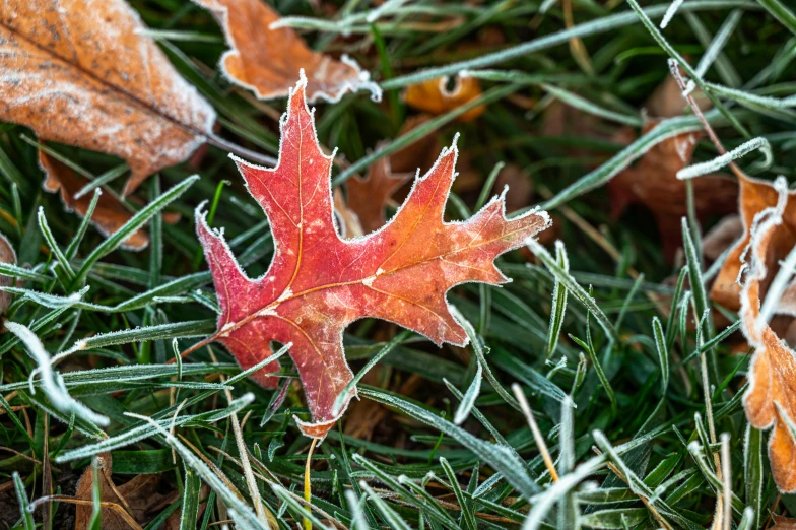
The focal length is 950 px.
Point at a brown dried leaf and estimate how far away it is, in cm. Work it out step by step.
Location: (670, 188)
Endpoints: (612, 179), (736, 199)
Size in pixels = √((736 − 612)² + (199 − 179)²) = 126 px
True size ≈ 3.8 cm
Distance from the camera = focal length × true size / size in pixels = 950 × 3.8 / 126 = 28.7 cm
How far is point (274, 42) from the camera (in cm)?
28.0
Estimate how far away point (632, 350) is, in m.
0.257
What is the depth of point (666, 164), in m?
0.282
